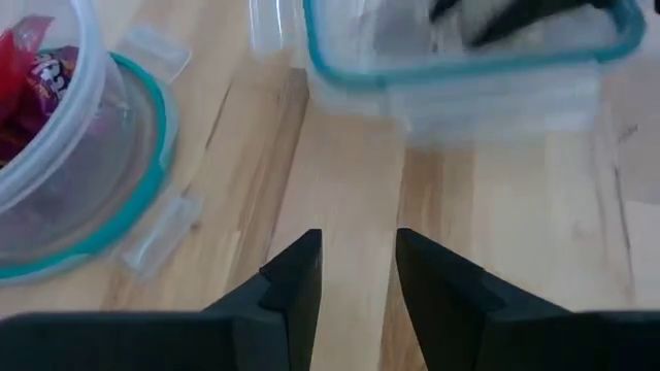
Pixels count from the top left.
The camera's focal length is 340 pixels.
- Is the point at (285, 25) less than 55 centimetres away from where the picture was taken?
= Yes
- Is the camera more than 40 centimetres away from the point at (461, 130)?
= No
- How far does the point at (475, 353) lie from the point of view of this shot (centimetres)?
= 6.1
- Which of the point at (78, 301) and the point at (579, 138) is the camera farther from?
= point at (579, 138)
- Estimate the distance that separates the point at (579, 138) and the point at (78, 301). Report lengths in centimetres.
= 33.5
- I'm checking: the point at (529, 278) further than 40 centimetres from the camera?
= No
